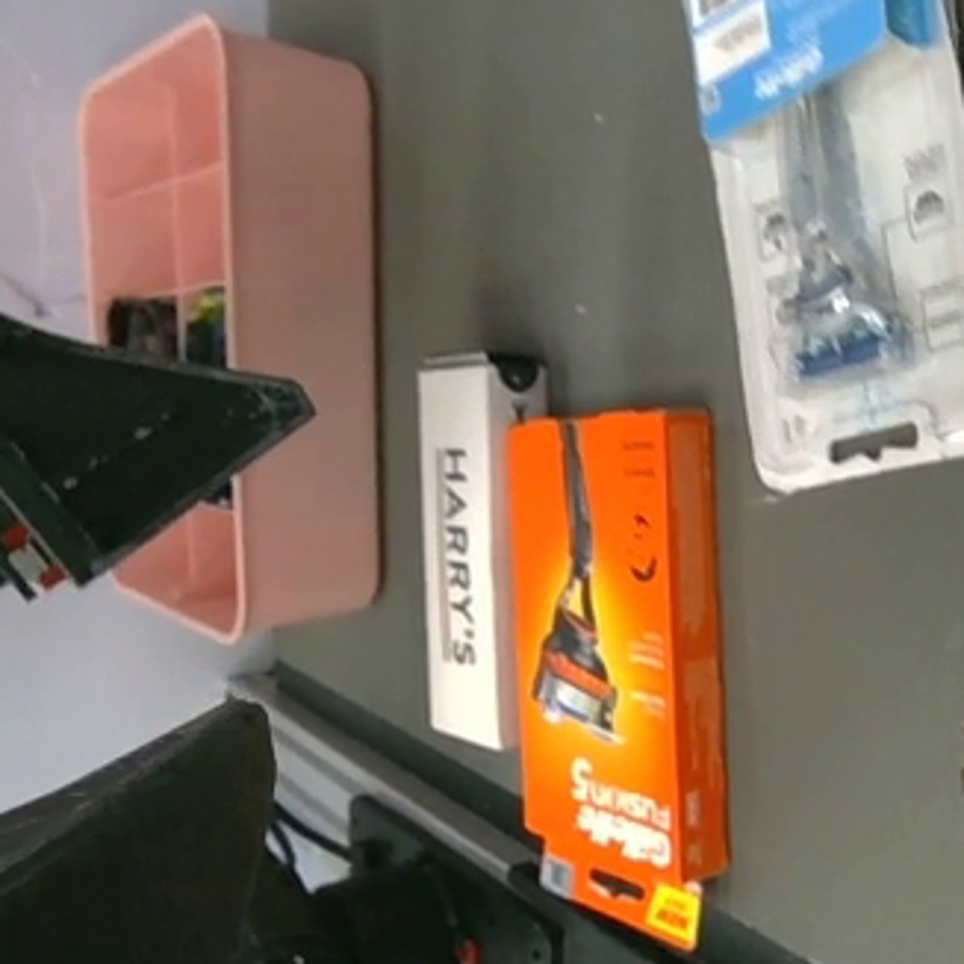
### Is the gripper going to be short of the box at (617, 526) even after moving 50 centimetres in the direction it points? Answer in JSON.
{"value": false}

